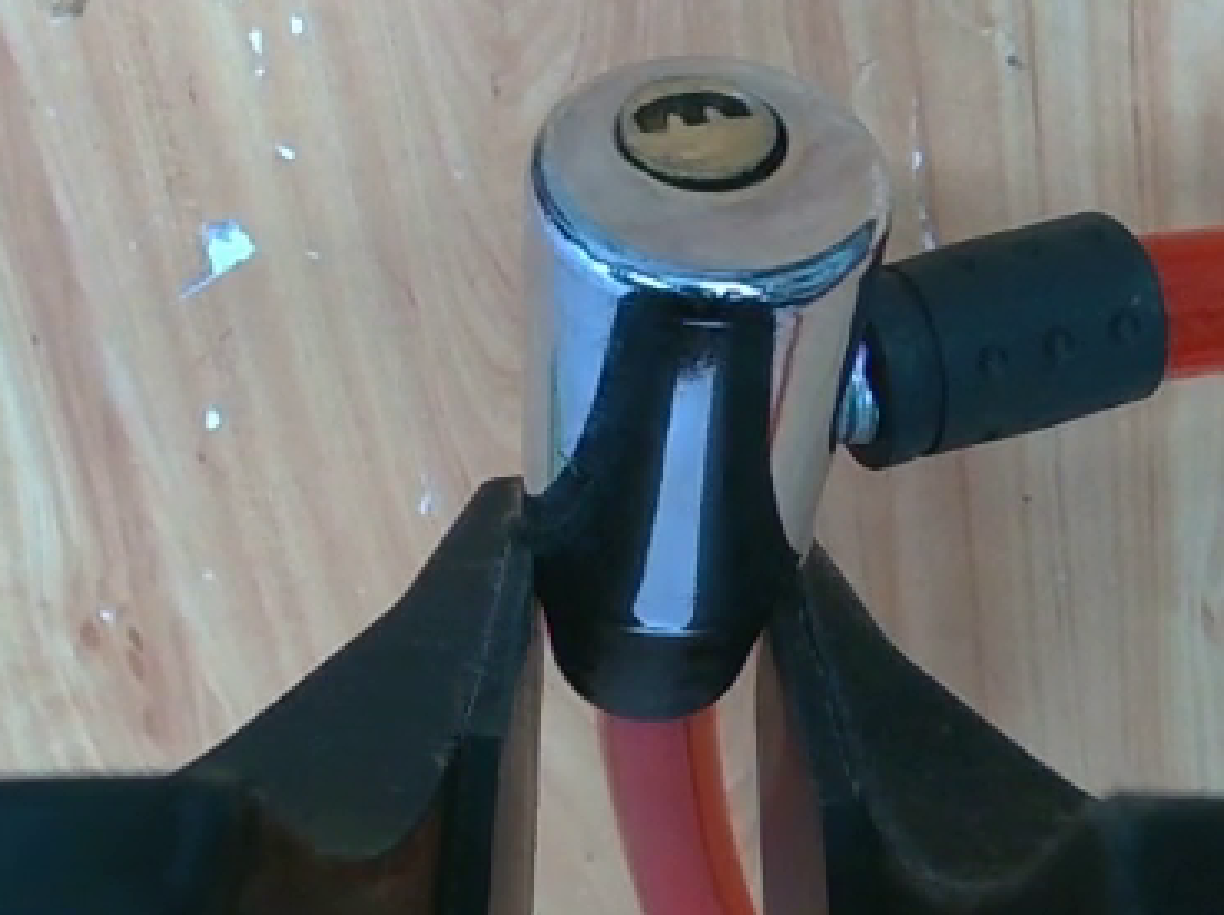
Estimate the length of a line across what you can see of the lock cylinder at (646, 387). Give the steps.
Actual size ≈ 2.4 cm
Endpoints: (528, 384), (836, 394)
Apparent size = √((836 − 528)² + (394 − 384)²) = 308 px
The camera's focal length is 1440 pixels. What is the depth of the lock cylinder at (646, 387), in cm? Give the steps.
Distance from the camera = focal length × actual size ÷ apparent size = 1440 × 2.4 ÷ 308 = 11.2 cm
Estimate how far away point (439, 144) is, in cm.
19.2
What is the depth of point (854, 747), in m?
0.09
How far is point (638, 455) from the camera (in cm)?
10.9
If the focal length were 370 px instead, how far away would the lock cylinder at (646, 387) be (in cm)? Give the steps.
Distance from the camera = focal length × actual size ÷ apparent size = 370 × 2.4 ÷ 308 = 2.9 cm
